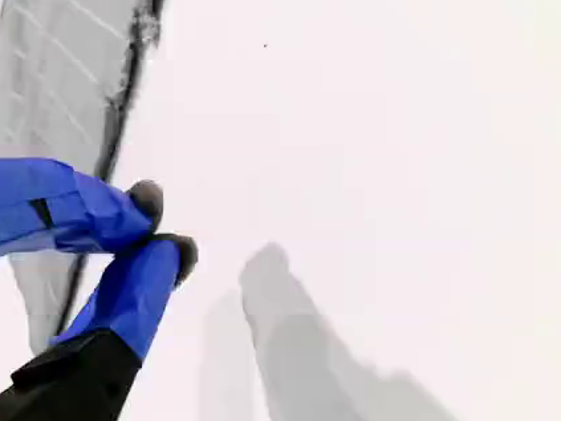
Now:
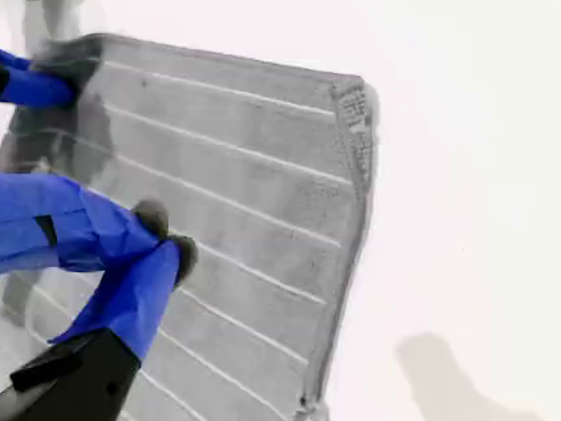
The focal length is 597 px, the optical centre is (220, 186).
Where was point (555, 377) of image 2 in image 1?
out of view
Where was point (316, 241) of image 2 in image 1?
out of view
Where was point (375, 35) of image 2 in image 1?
out of view
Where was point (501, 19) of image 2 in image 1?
out of view
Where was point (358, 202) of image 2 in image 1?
out of view
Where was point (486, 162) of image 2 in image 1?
out of view
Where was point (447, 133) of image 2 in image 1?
out of view
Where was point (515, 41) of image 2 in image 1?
out of view
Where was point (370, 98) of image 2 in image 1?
out of view
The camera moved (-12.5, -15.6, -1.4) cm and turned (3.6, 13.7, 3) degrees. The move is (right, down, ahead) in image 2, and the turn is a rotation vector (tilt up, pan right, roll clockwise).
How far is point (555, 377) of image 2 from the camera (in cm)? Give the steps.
In image 1: out of view, so can't triangulate
Depth ≈ 18.1 cm
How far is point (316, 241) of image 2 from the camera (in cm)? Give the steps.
In image 1: out of view, so can't triangulate
Depth ≈ 24.2 cm
